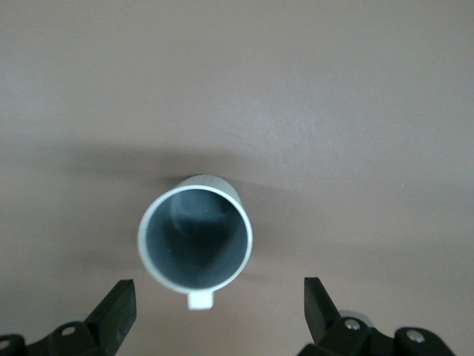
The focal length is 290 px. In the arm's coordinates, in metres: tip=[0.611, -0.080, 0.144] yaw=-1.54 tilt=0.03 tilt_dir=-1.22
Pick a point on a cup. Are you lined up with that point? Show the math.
Cup: at (195, 230)
Spot straight below the gripper: (224, 222)
Error right in the image ≈ -0.031 m
Error up in the image ≈ -0.008 m
Image right, in the arm's axes = (cos(yaw), sin(yaw)) = (cos(-1.54), sin(-1.54)) = (0.031, -1.000)
Image up, in the arm's axes = (-sin(yaw), cos(yaw)) = (1.000, 0.031)
Move = error right * image right + error up * image up = -0.031 * (0.031, -1.000) + (-0.008) * (1.000, 0.031) = (-0.009, 0.031) m
Target = tip + move = (0.611, -0.080) + (-0.009, 0.031) = (0.602, -0.049) m
Distance to move = sqrt((-0.009)^2 + 0.031^2) = 0.032 m
Lined up (within 0.02 m)? 0.032 >= 0.02, so no
